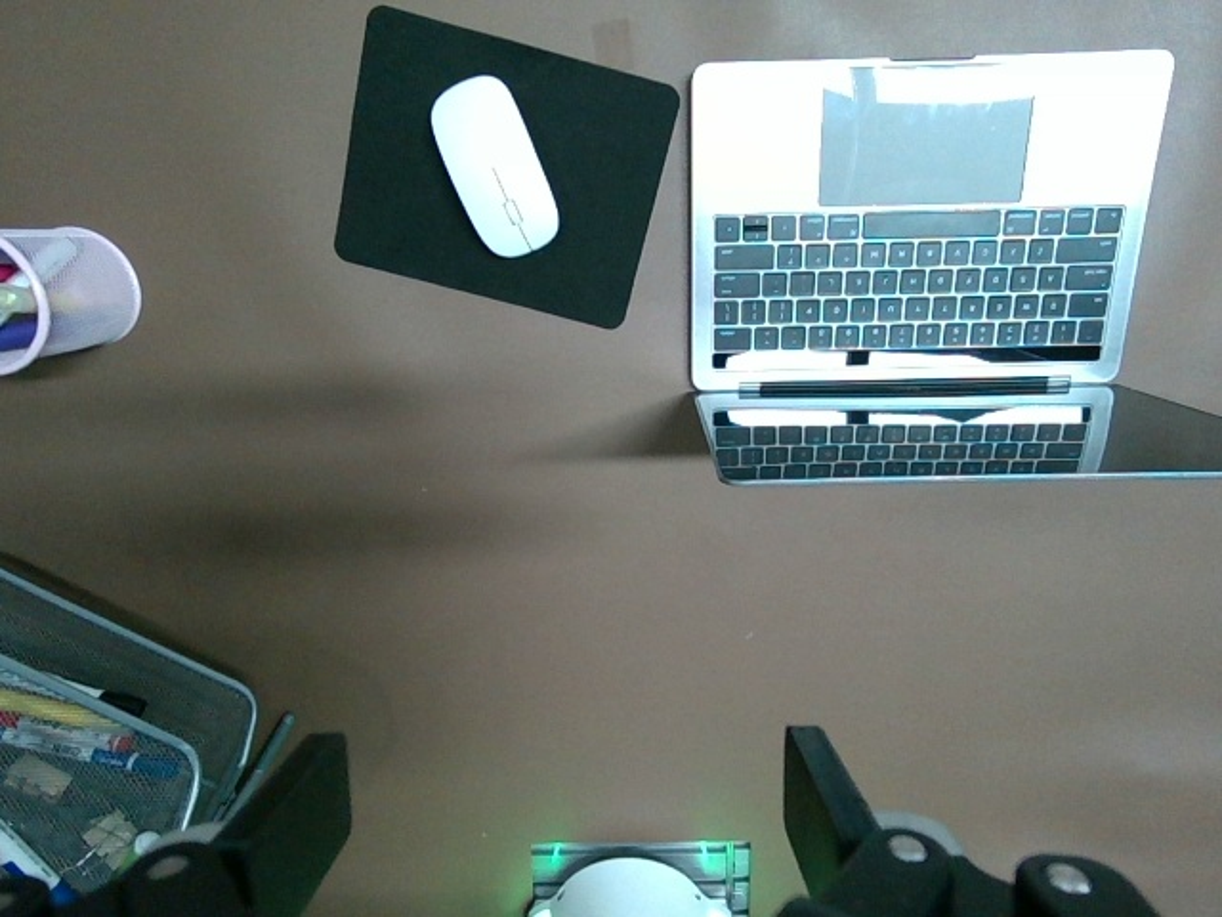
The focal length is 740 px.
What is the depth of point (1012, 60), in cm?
46.3
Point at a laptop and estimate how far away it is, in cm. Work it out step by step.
Pixel: (919, 228)
Edges: (693, 273), (1136, 262)
Size in the image = √((1136 − 693)² + (273 − 262)²) = 443 px
Physical size ≈ 30.0 cm
Distance from the camera = focal length × physical size / size in the image = 740 × 30.0 / 443 = 50.1 cm
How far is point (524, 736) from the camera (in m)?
0.626
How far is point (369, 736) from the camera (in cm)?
63.0
